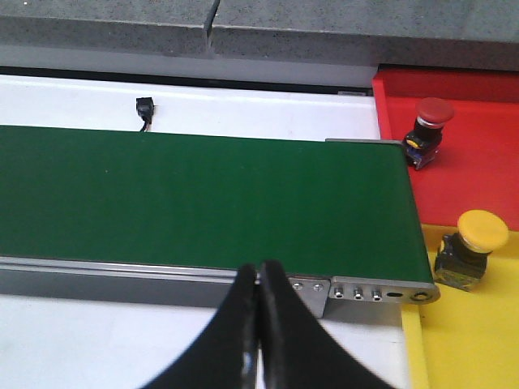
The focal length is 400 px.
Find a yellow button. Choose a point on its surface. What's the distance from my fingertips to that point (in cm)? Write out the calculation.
Where the fingertips would meet: at (267, 294), depth ≈ 11.7 cm
Yellow button: at (483, 230), depth ≈ 31.8 cm
Forward = object depth − fingertip depth = 31.8 − 11.7 = 20.1 cm
Right of the fingertips ≈ 17.6 cm
Down from the fingertips ≈ 0.4 cm
Distance = √(forward² + right² + down²) = √(20.1² + 17.6² + 0.4²) = 26.7 cm
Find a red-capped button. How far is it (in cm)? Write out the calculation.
Position in the image: (433, 109)
Edge pixels: (417, 110), (453, 110)
Size in pixels = 453 − 417 = 36 px
Actual size ≈ 3.6 cm
Depth = focal length × actual size ÷ size in pixels = 400 × 3.6 ÷ 36 = 40.0 cm
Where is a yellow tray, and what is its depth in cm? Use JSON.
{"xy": [462, 336], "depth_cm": 33.9}
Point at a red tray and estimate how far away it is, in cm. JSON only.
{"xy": [473, 173], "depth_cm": 45.8}
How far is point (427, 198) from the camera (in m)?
0.435
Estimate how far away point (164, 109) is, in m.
0.539
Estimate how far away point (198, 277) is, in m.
0.313
